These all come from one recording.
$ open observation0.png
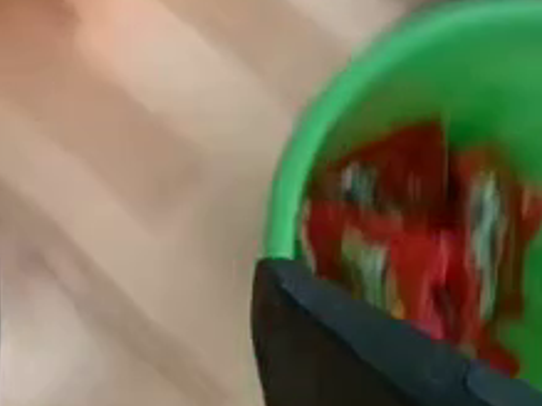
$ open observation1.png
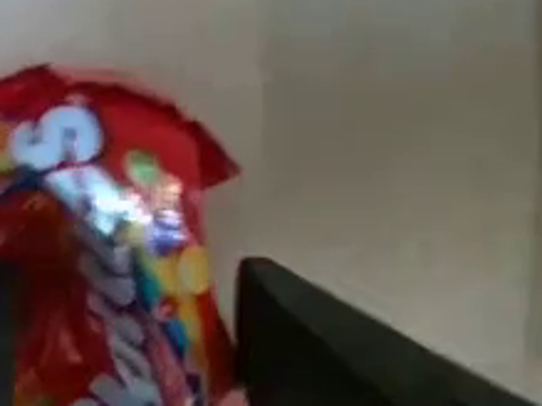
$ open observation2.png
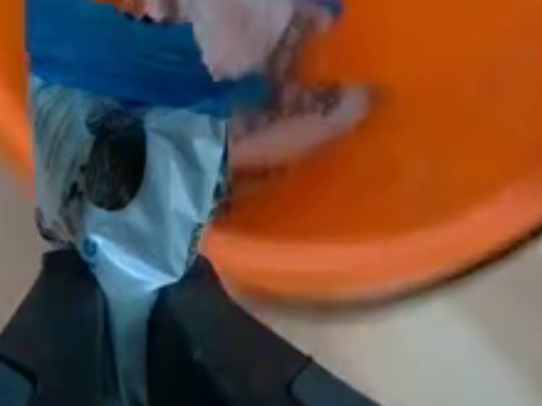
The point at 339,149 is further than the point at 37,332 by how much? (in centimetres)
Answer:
20.2
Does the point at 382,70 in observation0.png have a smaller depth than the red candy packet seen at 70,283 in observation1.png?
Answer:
no
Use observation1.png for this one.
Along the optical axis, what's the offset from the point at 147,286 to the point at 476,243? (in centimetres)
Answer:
3.7
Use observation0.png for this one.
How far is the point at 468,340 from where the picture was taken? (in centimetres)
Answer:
35.4
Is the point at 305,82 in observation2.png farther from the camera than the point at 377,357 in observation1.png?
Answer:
yes
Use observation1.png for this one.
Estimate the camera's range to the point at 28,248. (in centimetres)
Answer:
9.5
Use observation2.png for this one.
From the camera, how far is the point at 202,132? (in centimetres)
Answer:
10.1
